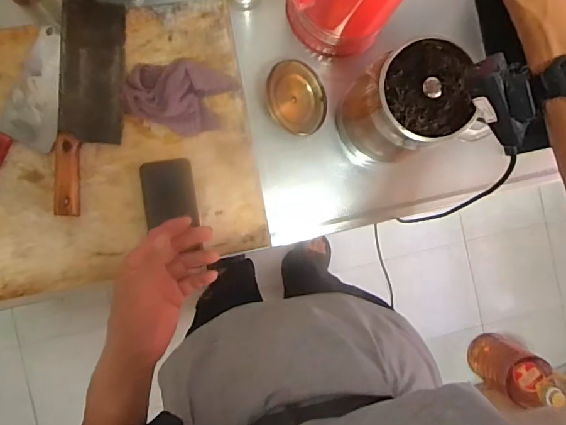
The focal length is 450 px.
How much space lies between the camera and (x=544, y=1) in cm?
30.5

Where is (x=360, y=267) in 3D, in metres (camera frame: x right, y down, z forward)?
(0.272, 0.191, 1.594)

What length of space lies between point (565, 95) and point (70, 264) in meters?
0.667

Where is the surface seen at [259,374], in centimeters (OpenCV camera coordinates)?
(-2.6, 17.8, 50.6)

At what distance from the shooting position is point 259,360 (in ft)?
1.720

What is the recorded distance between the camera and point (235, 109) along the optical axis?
710mm

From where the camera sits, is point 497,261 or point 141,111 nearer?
point 141,111

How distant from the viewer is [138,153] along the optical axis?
2.332ft

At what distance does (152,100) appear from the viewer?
0.672 m

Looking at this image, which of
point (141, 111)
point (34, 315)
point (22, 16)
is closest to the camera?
point (141, 111)

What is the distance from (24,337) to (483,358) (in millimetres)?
1506

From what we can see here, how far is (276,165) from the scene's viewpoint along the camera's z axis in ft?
2.441

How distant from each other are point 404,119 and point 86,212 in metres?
0.489

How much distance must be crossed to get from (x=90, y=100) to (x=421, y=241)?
1.250 meters

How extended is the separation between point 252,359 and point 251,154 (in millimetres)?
319

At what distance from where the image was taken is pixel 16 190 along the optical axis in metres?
0.688

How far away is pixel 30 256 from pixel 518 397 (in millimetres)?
1346

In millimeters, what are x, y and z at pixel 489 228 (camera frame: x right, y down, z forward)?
(701, 54, 1542)

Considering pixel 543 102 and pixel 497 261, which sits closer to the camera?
pixel 543 102

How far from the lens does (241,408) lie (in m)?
0.486

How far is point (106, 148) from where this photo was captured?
2.298ft

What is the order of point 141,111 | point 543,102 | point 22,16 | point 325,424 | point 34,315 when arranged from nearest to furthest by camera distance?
1. point 543,102
2. point 325,424
3. point 141,111
4. point 22,16
5. point 34,315
